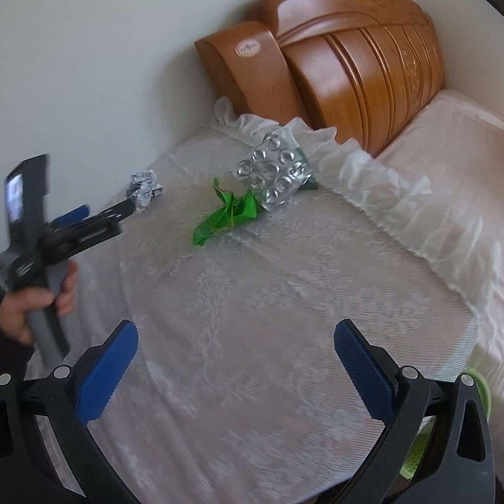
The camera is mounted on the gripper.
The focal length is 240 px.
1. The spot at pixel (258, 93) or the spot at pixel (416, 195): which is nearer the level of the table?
The spot at pixel (416, 195).
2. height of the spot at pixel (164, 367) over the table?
Approx. 0.0 cm.
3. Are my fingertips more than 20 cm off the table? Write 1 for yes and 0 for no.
0.
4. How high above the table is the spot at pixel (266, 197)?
Approx. 3.0 cm.
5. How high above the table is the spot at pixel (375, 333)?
Approx. 0.0 cm.
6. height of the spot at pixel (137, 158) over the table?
Approx. 2.7 cm.
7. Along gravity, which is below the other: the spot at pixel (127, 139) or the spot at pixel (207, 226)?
The spot at pixel (207, 226).
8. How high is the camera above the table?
Approx. 22.4 cm.
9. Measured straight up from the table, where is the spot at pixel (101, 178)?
Approx. 4.9 cm.
